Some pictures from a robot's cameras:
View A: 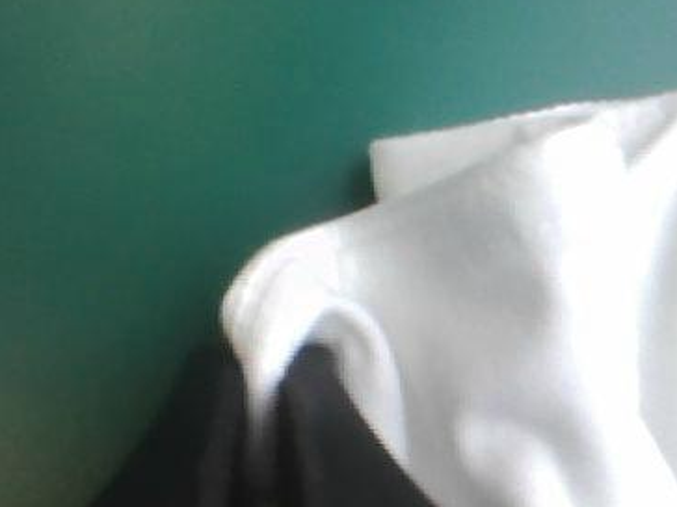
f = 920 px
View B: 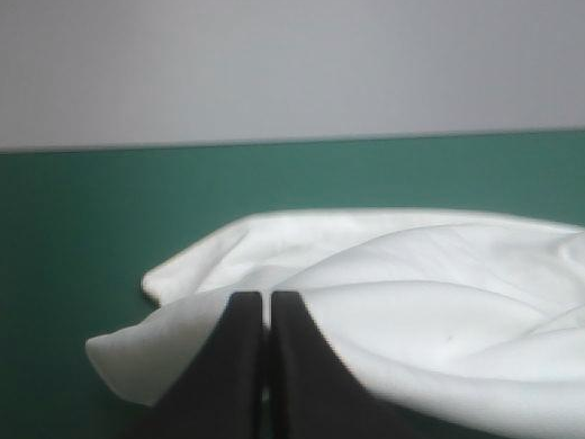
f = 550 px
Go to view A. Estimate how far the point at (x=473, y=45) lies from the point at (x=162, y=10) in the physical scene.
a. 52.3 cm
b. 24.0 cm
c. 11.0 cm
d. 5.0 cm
d
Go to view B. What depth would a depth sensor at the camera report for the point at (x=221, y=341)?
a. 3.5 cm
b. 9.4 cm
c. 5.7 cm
b
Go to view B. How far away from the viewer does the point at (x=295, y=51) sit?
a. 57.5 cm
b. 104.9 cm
a
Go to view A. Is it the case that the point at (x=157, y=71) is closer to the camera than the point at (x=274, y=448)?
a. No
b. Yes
a
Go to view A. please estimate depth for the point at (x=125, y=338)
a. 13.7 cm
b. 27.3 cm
a
